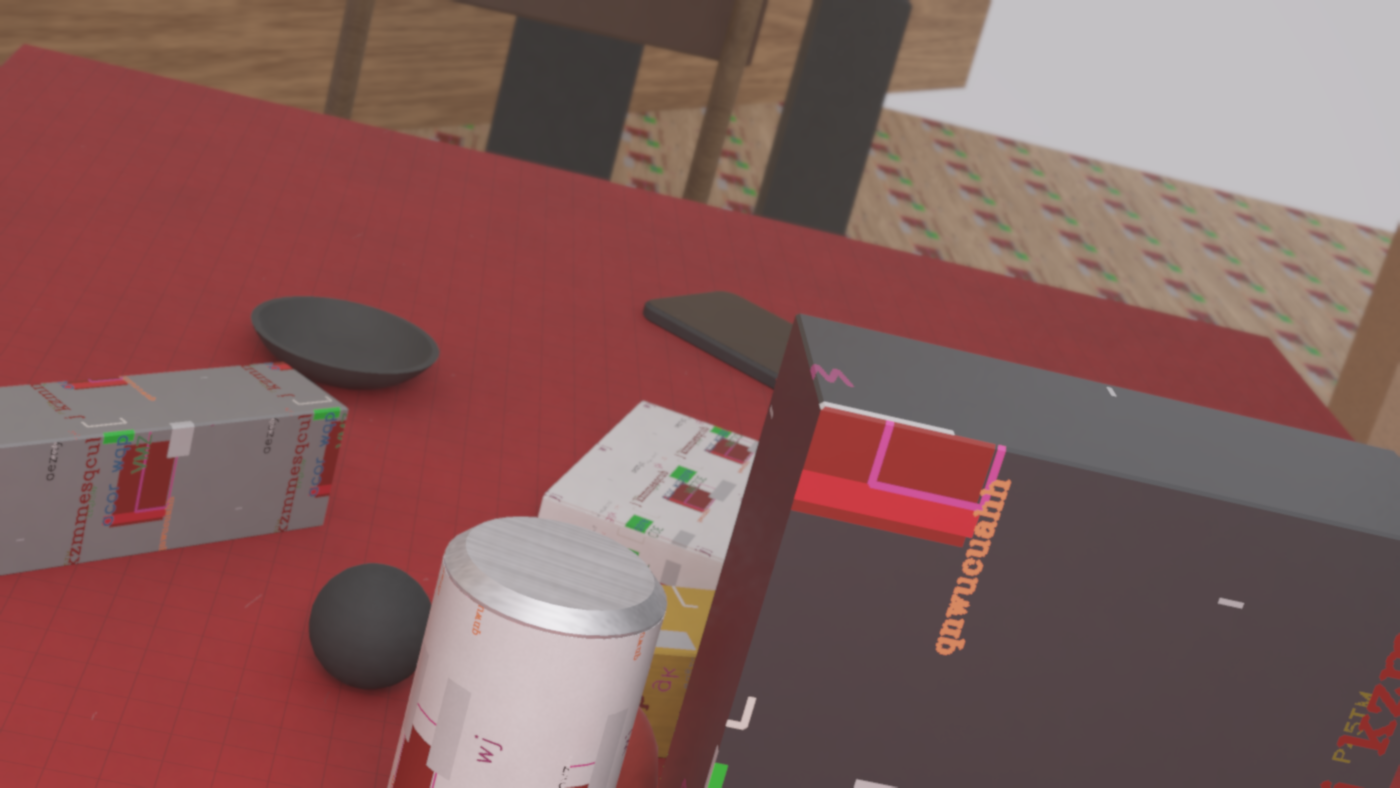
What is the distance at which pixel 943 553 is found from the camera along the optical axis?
49.6cm

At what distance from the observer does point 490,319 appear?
41.64 inches

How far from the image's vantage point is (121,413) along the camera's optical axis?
743 mm

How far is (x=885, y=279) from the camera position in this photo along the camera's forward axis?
1287 mm

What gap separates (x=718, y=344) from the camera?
1086 millimetres

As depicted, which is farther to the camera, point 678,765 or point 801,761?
point 678,765

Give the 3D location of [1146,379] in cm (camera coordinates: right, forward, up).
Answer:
(24.5, 123.8, 0.8)

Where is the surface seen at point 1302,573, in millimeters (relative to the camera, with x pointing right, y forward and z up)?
(134, 502, -40)

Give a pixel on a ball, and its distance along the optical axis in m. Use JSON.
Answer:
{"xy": [369, 625], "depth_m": 0.693}

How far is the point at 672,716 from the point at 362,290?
0.394 meters

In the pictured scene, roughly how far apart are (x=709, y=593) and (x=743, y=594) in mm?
230

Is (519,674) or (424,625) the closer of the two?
(519,674)

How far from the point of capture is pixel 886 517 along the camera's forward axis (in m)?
0.492

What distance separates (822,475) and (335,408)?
34.2 centimetres

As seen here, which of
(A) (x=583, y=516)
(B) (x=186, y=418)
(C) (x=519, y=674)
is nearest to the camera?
(C) (x=519, y=674)

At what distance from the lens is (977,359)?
540 mm

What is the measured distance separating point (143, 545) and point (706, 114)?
1619 millimetres

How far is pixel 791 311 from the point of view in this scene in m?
1.187
